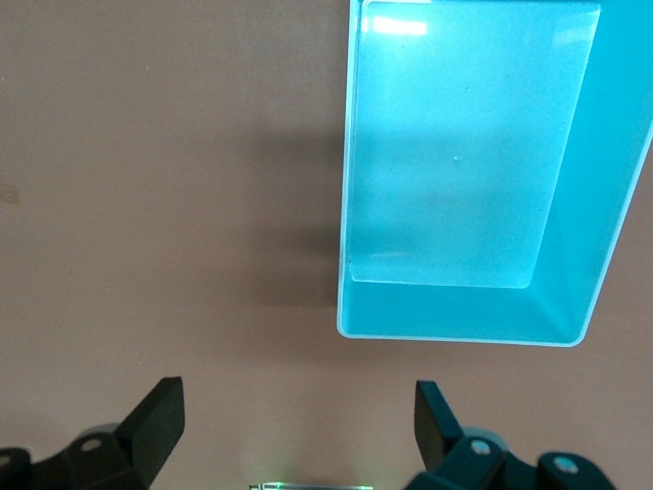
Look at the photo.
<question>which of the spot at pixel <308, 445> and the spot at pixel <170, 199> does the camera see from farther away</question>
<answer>the spot at pixel <308, 445></answer>
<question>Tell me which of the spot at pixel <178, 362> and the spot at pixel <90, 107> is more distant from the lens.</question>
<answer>the spot at pixel <178, 362></answer>
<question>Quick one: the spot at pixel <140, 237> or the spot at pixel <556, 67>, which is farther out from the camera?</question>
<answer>the spot at pixel <140, 237></answer>
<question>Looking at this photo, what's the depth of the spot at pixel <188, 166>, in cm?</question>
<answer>43.0 centimeters</answer>
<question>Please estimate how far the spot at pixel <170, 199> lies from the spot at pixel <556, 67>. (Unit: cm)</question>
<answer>42.2 centimeters</answer>
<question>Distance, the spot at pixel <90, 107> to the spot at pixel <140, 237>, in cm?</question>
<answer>14.8 centimeters</answer>
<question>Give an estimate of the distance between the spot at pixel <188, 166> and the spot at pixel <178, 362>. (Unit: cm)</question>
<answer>26.9 centimeters</answer>
